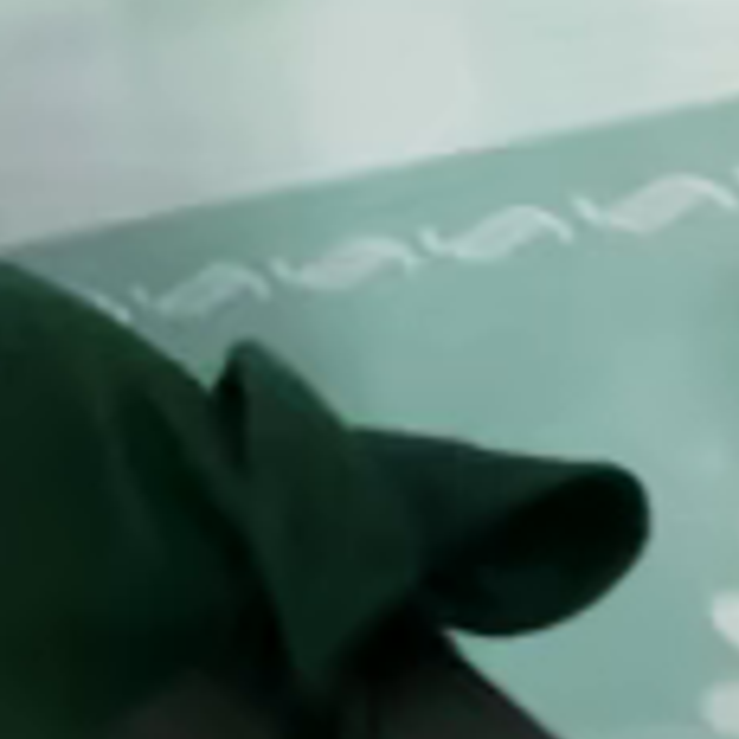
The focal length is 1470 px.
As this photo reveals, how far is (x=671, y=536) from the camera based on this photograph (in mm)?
338

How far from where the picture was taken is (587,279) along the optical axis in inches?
13.13

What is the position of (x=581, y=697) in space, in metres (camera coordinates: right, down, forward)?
(0.049, 0.076, 0.347)

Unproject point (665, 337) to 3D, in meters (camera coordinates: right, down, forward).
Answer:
(0.066, -0.007, 0.332)

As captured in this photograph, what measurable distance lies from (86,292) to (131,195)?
0.026 metres

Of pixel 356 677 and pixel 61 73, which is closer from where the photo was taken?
pixel 356 677

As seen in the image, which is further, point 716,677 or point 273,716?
point 716,677

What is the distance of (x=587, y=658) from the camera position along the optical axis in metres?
0.345

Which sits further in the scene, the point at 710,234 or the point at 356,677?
the point at 710,234

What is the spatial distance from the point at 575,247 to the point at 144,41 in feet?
0.367

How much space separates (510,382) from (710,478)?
0.161ft

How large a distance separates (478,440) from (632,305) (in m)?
0.047

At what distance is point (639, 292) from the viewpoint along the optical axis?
0.332m

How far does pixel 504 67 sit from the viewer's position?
331 millimetres

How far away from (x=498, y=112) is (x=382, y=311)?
53 mm

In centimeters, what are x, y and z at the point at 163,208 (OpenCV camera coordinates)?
(-4.9, -3.8, 34.9)

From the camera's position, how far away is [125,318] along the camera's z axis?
0.354 meters

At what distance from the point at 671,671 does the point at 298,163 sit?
14.5cm

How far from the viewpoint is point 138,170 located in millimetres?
349

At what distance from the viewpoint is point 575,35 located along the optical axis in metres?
0.327

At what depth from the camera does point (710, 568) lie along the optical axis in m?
0.337
